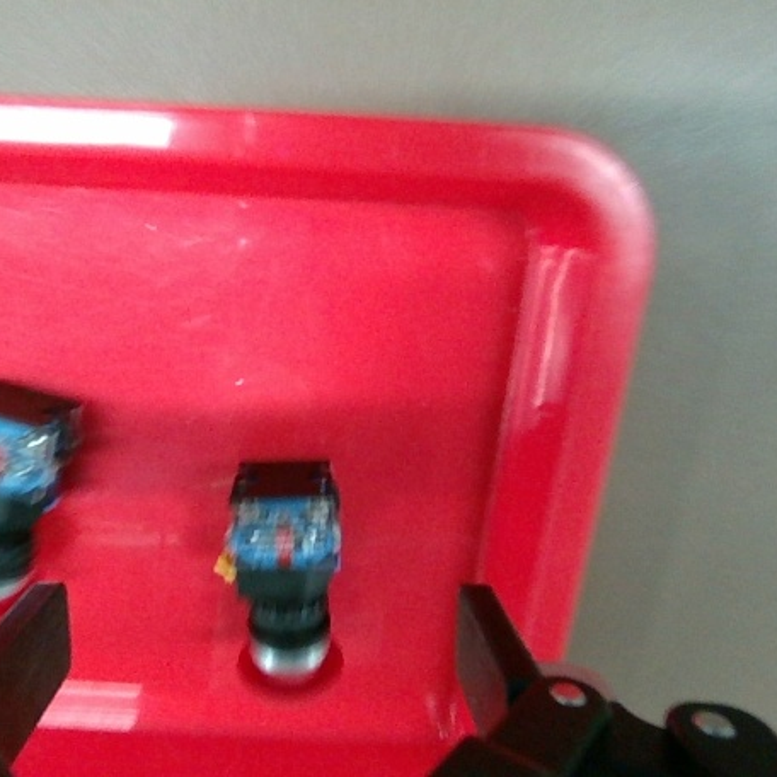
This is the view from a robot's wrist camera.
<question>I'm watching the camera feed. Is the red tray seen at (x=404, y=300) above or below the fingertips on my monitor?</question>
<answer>above</answer>
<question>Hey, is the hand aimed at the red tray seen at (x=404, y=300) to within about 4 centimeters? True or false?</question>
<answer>false</answer>
